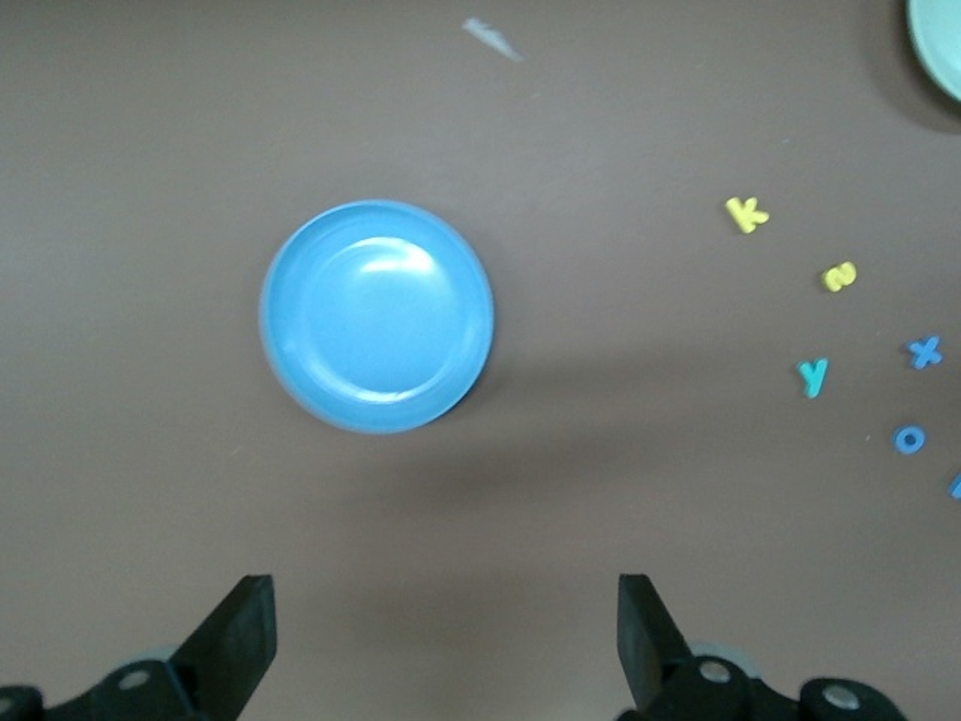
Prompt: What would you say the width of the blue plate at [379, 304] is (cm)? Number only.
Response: 20.2

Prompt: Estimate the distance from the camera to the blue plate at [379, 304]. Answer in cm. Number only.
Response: 51.4

